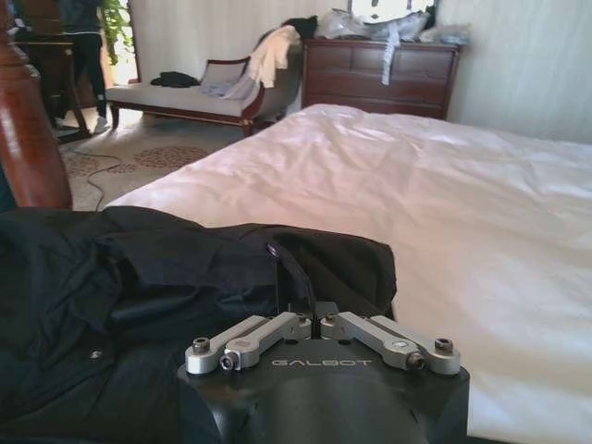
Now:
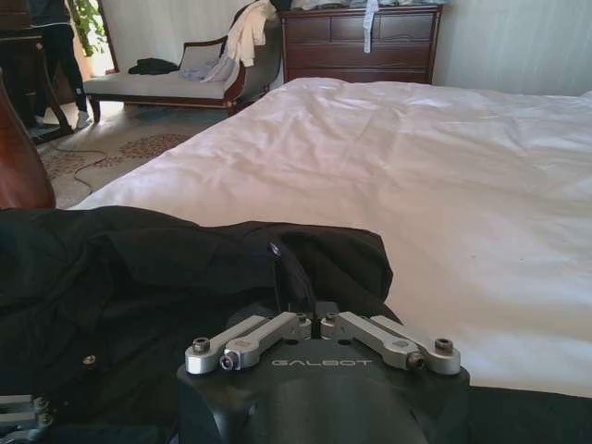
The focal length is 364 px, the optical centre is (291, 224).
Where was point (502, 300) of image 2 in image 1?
[518, 348]
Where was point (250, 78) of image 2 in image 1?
[268, 99]
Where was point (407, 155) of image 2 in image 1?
[423, 191]
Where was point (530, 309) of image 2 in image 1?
[546, 361]
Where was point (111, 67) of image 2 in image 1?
[134, 77]
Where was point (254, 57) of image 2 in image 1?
[275, 80]
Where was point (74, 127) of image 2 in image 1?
[92, 131]
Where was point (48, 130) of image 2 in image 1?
[67, 133]
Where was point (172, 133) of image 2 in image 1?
[187, 145]
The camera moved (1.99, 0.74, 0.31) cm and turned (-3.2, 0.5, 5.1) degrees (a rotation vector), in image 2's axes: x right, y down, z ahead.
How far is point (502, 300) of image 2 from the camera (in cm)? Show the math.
In image 1: (518, 348)
Lens distortion: small
Corrected for the turn = (518, 348) rotated by (3.2, -0.5, -5.1) degrees = (519, 305)
Parallax in x = 519 − 502 = 17 px
Pixels from centre = 519 − 291 = 228 px
Depth = (focal length × move right − pixels from centre × move ahead) ÷ parallax = (364 × 1.99 − 228 × 0.31) ÷ 17 = (724.36 − 70.68) ÷ 17 = 653.68 ÷ 17 = 38.5 cm
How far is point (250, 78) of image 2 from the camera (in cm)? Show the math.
In image 1: (268, 99)
Lens distortion: small
Corrected for the turn = (268, 99) rotated by (3.2, -0.5, -5.1) degrees = (252, 78)
Parallax in x = 252 − 250 = 2 px, too small to triangulate
Estimated depth ≈ 289.7 cm
